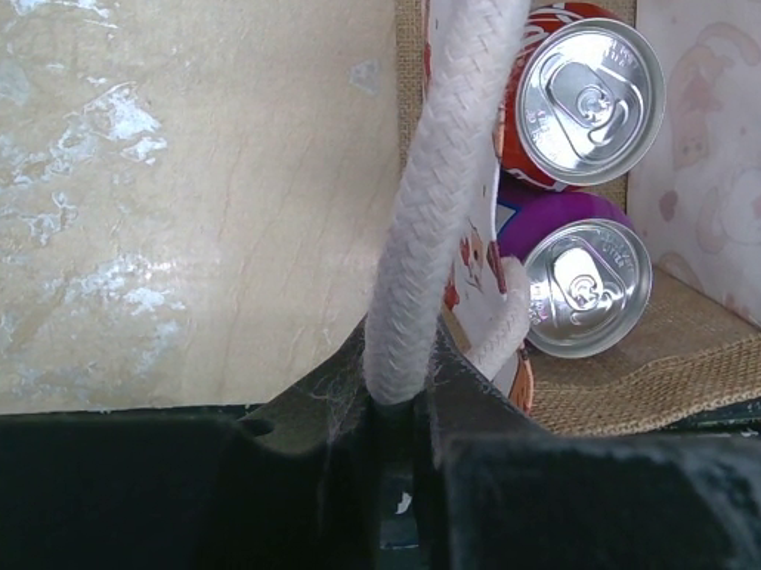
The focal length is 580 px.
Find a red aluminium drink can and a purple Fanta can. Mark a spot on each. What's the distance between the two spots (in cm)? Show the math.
Red aluminium drink can: pixel (585, 79), depth ~ 18.5 cm
Purple Fanta can: pixel (529, 214), depth ~ 20.5 cm
Gap across the image ~ 4.6 cm
Depth gap = 20.5 - 18.5 = 2.0 cm
Straight-line distance = sqrt(gap across the image**2 + depth gap**2) = sqrt(4.6**2 + 2.0**2) = 5.0 cm
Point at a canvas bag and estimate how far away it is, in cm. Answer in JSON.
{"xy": [690, 359], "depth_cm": 21.0}
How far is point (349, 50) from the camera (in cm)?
27.6
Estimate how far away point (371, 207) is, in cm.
29.9
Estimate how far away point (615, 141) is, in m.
0.19
